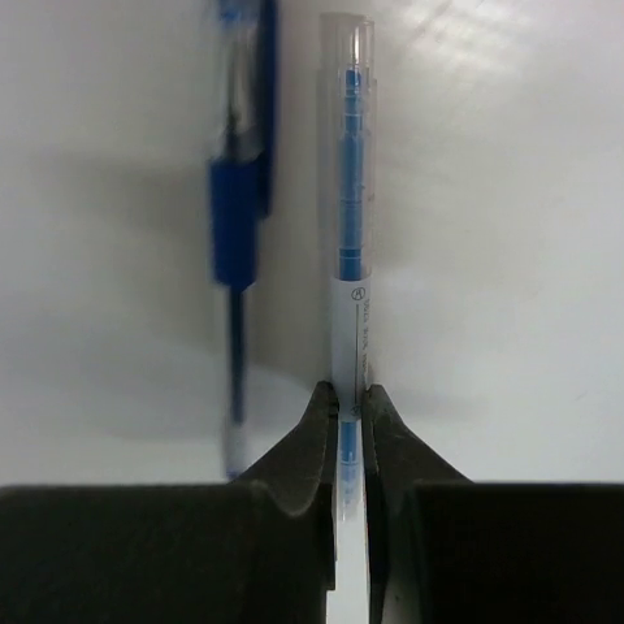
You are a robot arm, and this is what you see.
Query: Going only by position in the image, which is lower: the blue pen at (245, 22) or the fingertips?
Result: the fingertips
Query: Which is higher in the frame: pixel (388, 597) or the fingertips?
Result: the fingertips
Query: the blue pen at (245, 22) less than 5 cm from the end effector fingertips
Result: no
